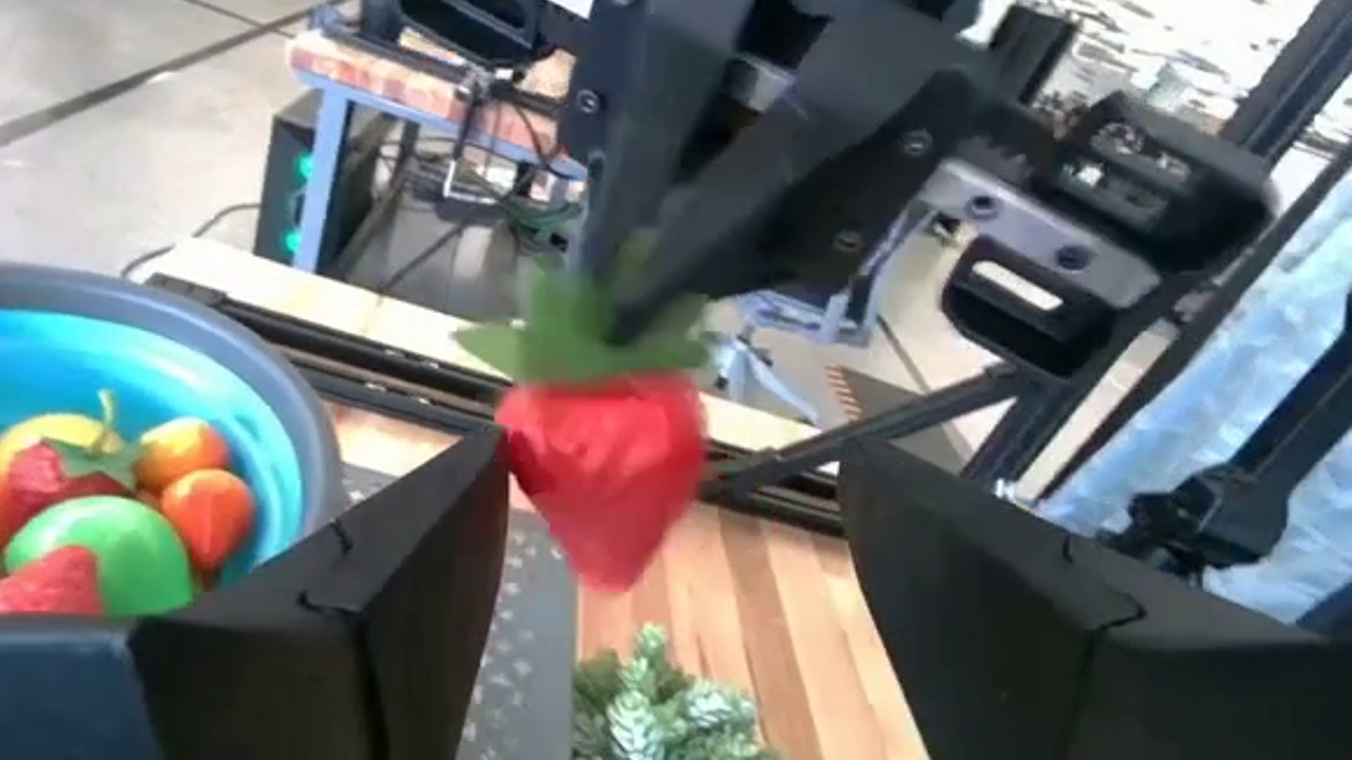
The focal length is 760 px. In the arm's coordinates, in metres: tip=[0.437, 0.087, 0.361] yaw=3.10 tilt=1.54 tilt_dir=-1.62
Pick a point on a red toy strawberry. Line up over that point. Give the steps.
Red toy strawberry: pixel (600, 469)
Spot straight below the gripper: (680, 478)
Error right in the picture ≈ -0.013 m
Error up in the picture ≈ -0.006 m
Picture right, in the arm's axes = (cos(yaw), sin(yaw)) = (cos(3.10), sin(3.10)) = (-0.999, 0.042)
Picture up, in the arm's axes = (-sin(yaw), cos(yaw)) = (-0.042, -0.999)
Move = error right × picture right + error up × picture up = -0.013 × (-0.999, 0.042) + (-0.006) × (-0.042, -0.999) = (0.013, 0.005) m
Goal = tip + move = (0.437, 0.087) + (0.013, 0.005) = (0.450, 0.092) m
Length of the move = √(0.013² + 0.005²) = 0.014 m
Lined up already (within 0.02 m)? 0.014 < 0.02, so yes
